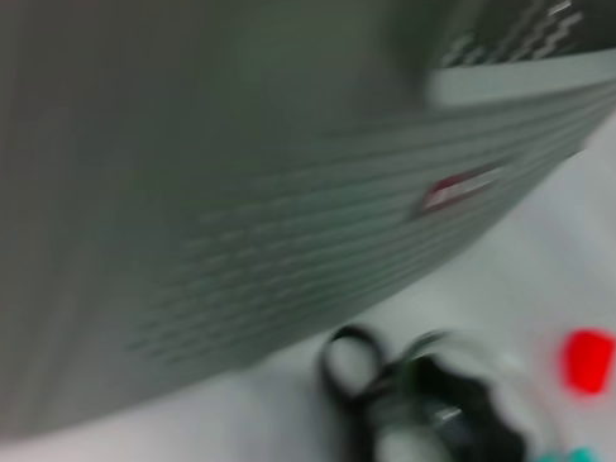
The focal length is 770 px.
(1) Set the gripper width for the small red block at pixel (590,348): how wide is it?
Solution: approximately 2.5 centimetres
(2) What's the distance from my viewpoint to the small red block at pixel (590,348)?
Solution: approximately 39.9 centimetres
